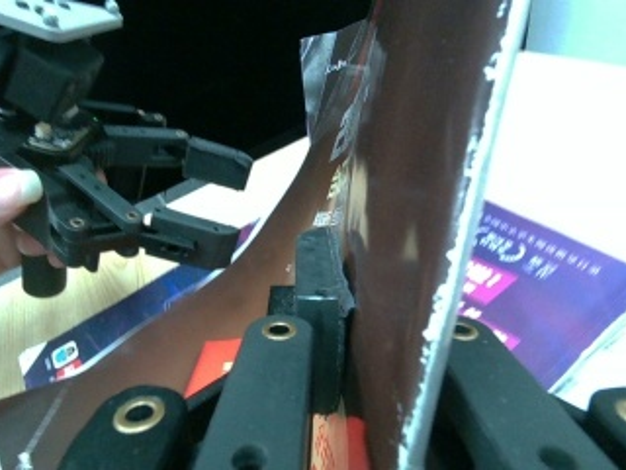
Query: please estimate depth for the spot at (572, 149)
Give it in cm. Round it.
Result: 32
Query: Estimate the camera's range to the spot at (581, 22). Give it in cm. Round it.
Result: 139
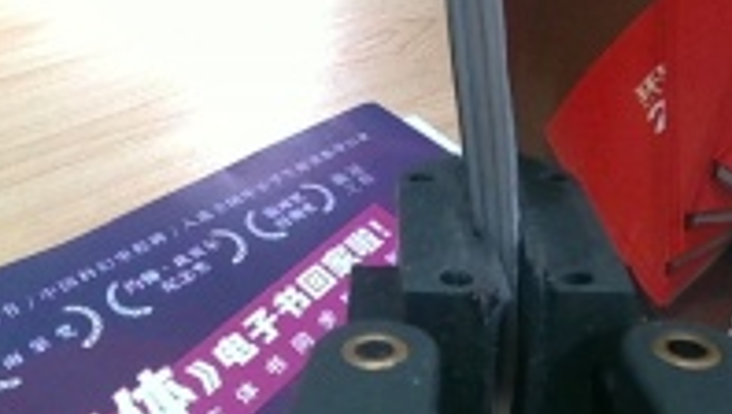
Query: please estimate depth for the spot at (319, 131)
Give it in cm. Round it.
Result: 27
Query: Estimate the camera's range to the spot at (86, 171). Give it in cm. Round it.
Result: 29
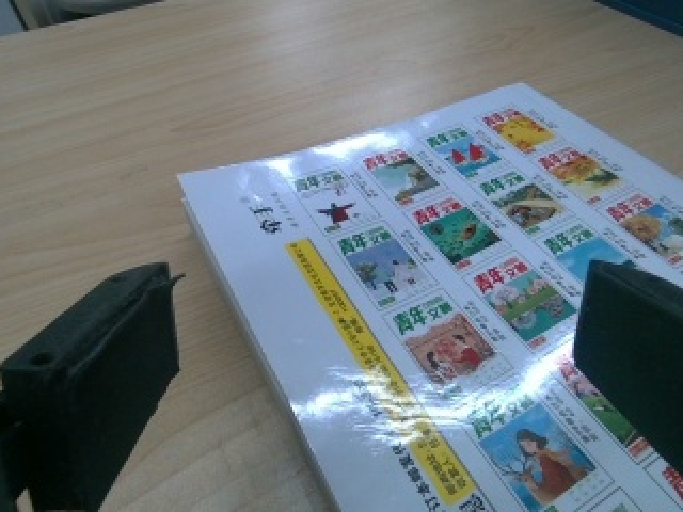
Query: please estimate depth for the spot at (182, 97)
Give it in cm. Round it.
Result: 27
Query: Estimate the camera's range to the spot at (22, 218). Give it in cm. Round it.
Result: 21
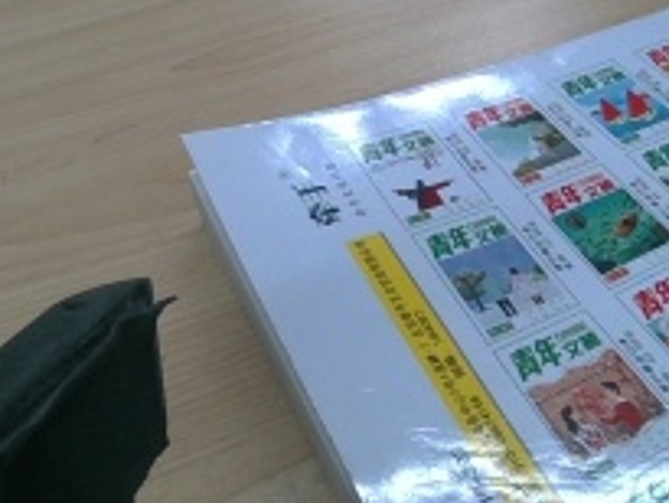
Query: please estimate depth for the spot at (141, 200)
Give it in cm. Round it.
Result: 22
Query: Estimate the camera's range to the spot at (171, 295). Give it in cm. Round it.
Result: 19
